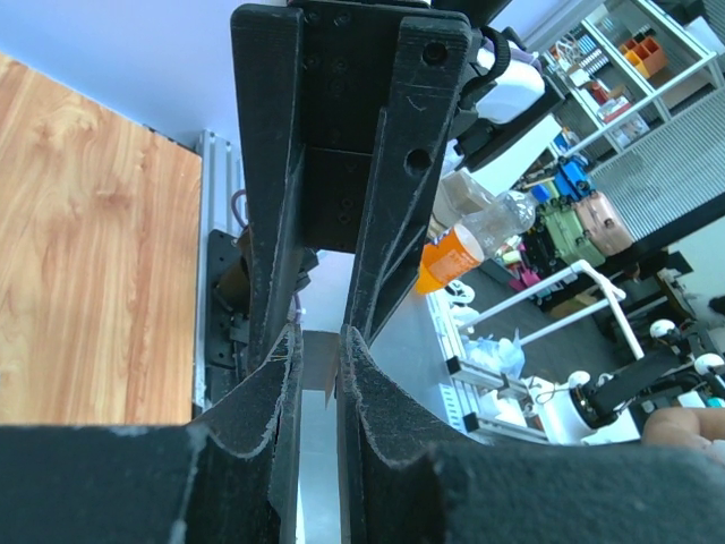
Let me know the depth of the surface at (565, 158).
443 centimeters
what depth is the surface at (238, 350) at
56 centimeters
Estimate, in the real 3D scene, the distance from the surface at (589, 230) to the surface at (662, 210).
54 centimeters
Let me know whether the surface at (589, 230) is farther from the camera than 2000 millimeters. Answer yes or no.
yes
